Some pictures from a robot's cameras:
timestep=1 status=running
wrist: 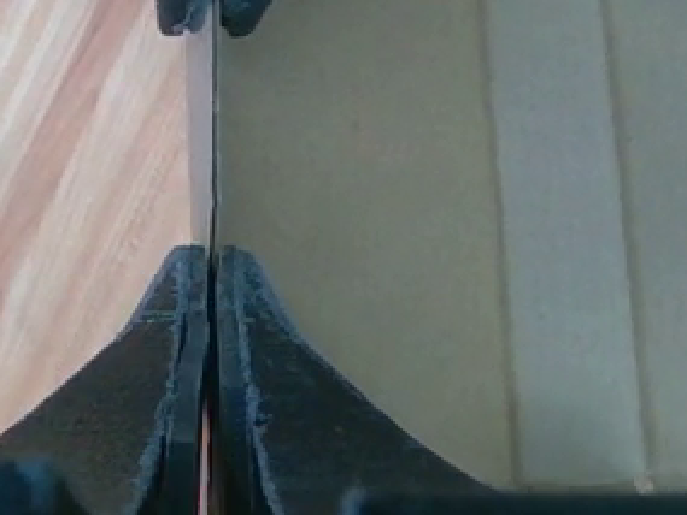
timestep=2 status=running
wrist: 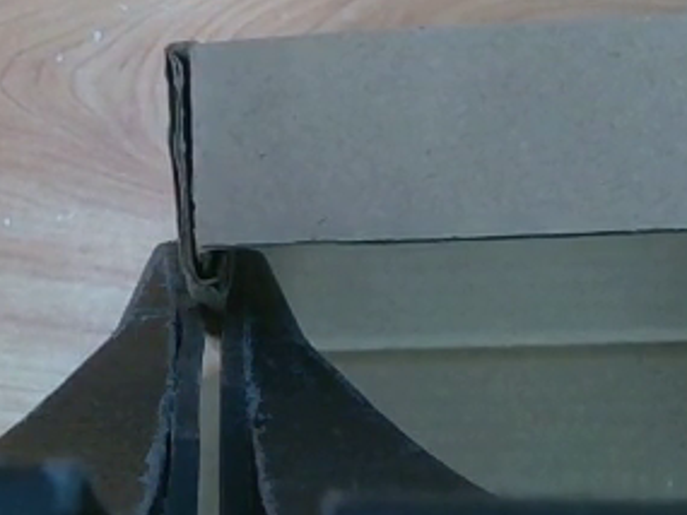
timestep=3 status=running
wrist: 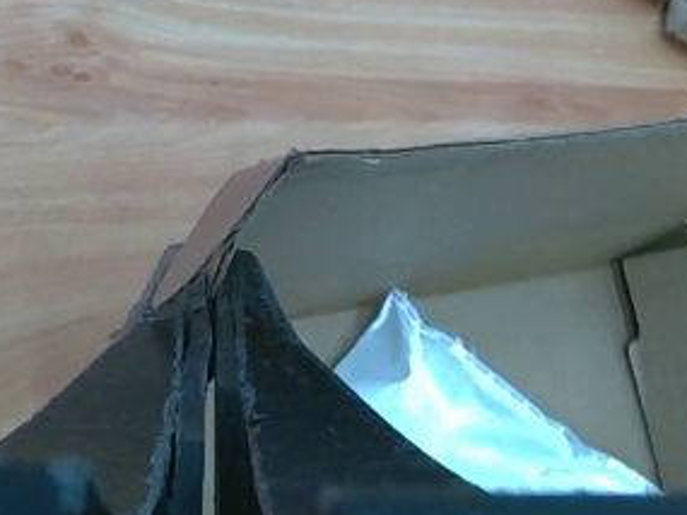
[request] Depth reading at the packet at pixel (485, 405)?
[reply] Roughly 23.4 cm
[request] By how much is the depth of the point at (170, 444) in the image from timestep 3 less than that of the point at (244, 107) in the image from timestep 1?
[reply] 16.4 cm
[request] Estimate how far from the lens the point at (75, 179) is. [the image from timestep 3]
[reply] Roughly 24.4 cm
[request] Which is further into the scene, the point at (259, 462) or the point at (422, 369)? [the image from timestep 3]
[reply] The point at (422, 369)
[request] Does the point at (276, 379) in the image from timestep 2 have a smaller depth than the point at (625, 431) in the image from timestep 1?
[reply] Yes
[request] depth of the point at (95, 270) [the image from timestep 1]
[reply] Roughly 26.2 cm
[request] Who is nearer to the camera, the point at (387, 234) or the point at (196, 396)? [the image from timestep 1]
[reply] The point at (196, 396)
